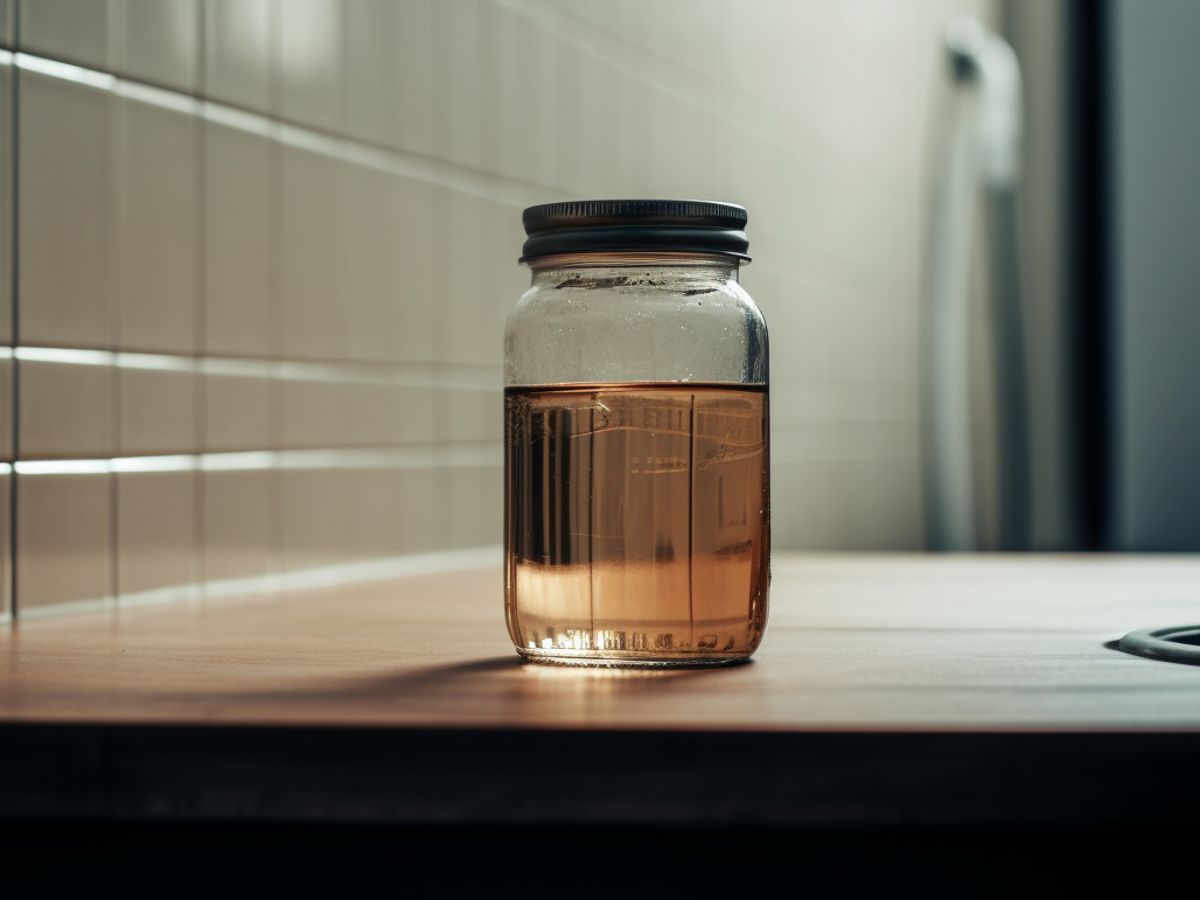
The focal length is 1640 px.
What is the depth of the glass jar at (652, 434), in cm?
68.4
